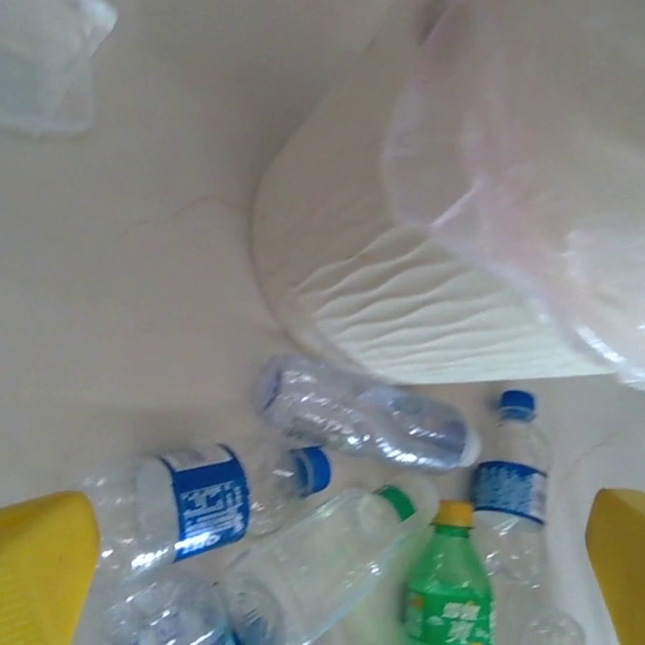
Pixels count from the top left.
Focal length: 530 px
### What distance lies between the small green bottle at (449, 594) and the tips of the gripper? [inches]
roughly 12.4 inches

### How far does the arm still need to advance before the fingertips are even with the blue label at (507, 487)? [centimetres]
Around 25.0 centimetres to go.

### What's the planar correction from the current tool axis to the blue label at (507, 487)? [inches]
To center the blue label at (507, 487) on the tool axis, the gripper moves 5.3 inches to the right and 8.9 inches down.

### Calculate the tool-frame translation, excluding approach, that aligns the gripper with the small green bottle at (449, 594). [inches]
Shift 3.0 inches to the right and 9.9 inches down.

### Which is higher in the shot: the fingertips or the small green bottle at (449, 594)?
The fingertips are higher in the shot.

